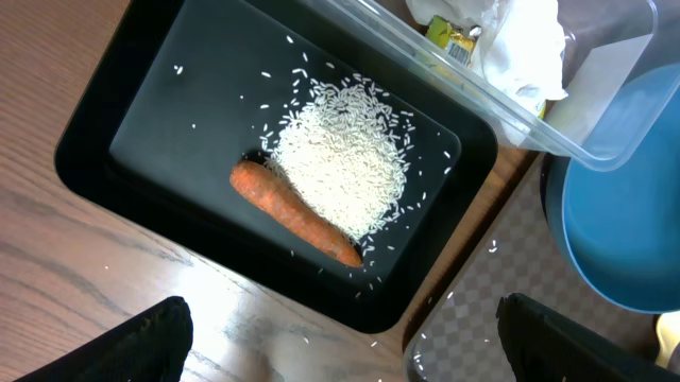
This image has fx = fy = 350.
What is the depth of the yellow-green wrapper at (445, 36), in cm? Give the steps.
Physical span ≈ 3.7 cm
Endpoints: (429, 25), (470, 53)
Span in pixels = √((470 - 429)² + (53 - 25)²) = 50 px
Depth = focal length · physical span / span in pixels = 350 · 3.7 / 50 = 25.9 cm
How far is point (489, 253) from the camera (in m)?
0.313
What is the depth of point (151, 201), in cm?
27.1
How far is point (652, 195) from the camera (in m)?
0.322
